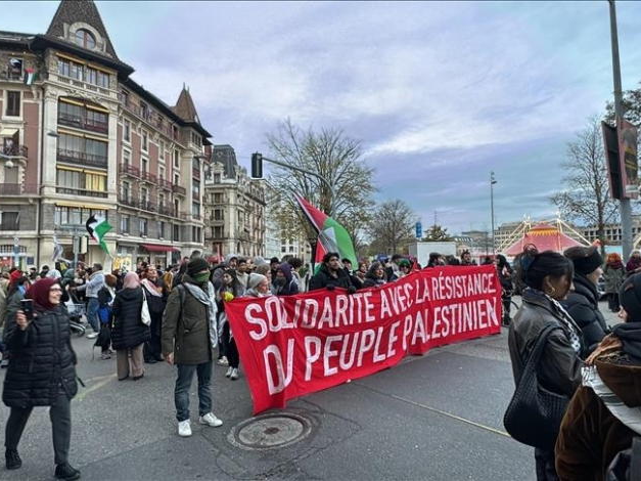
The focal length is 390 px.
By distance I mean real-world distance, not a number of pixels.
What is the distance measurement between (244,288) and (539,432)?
6.08m

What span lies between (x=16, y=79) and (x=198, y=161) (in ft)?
85.8

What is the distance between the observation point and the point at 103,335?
822cm

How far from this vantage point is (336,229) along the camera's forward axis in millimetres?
8133

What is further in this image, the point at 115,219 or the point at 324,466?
the point at 115,219

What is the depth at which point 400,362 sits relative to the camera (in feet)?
21.3

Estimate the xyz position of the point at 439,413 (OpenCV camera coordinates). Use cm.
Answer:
(136, 198, 438)

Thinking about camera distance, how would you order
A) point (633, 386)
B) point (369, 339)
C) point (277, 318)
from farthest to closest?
point (369, 339) → point (277, 318) → point (633, 386)

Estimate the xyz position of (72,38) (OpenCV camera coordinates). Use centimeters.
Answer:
(-2512, -2048, 4062)

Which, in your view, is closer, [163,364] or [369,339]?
[369,339]

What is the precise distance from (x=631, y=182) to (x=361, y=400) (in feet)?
27.2

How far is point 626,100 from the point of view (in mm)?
14204

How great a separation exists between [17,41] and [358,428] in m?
49.6

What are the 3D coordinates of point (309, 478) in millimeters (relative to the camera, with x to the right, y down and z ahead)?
(-87, 1968, 3221)

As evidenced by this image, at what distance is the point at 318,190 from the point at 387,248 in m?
28.7

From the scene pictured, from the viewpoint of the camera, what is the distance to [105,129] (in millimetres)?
42001

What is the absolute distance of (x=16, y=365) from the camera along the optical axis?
3.55m

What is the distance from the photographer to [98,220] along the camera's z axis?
15273mm

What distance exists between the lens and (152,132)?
51.0 m

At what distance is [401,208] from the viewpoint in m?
52.5

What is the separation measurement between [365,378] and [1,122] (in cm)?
4635

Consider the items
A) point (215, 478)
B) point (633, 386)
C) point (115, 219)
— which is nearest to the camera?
point (633, 386)

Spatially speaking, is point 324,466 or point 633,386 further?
point 324,466
